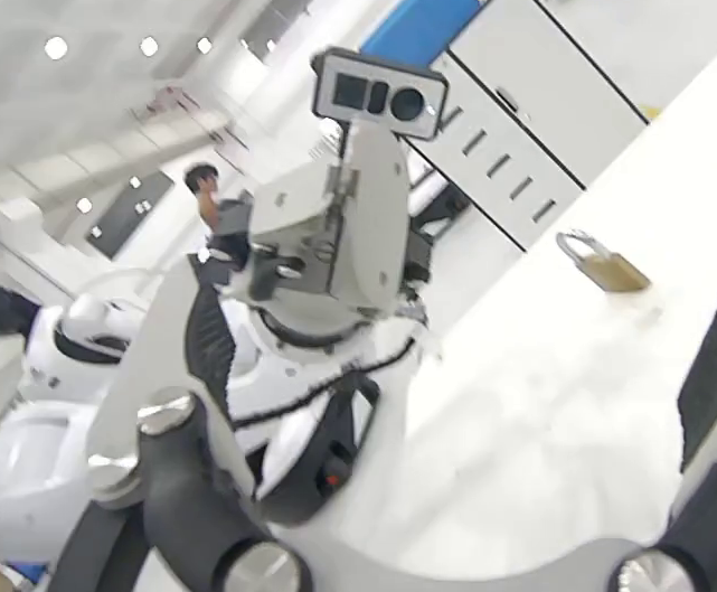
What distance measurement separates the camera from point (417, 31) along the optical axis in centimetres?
237.8

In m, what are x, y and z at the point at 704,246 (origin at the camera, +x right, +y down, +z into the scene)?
(0.214, -0.028, 0.298)

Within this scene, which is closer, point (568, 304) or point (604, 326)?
point (604, 326)

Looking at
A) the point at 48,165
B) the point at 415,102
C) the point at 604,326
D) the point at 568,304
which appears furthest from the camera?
the point at 48,165

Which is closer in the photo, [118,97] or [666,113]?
[666,113]

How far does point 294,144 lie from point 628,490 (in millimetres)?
5834

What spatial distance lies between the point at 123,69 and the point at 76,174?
1.146 meters

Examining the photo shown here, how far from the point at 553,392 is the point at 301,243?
209 millimetres

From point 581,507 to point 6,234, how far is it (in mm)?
5507

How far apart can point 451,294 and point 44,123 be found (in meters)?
4.408

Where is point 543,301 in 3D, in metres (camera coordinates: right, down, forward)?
(0.160, 0.005, 0.441)

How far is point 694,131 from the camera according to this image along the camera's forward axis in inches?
15.03

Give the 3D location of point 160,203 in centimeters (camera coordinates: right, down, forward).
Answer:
(-204.0, -99.0, 586.5)

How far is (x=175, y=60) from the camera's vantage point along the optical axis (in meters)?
5.933

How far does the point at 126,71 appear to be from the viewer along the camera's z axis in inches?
216.93

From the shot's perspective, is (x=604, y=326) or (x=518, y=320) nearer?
(x=604, y=326)

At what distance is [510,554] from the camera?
301 mm

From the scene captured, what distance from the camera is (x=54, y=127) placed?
17.358ft

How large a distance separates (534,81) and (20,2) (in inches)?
153.97

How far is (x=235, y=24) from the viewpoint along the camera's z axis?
5694mm

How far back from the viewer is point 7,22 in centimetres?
397.6

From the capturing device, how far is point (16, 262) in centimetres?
484.6

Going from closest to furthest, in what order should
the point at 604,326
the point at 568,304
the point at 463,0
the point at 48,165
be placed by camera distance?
the point at 604,326 → the point at 568,304 → the point at 463,0 → the point at 48,165
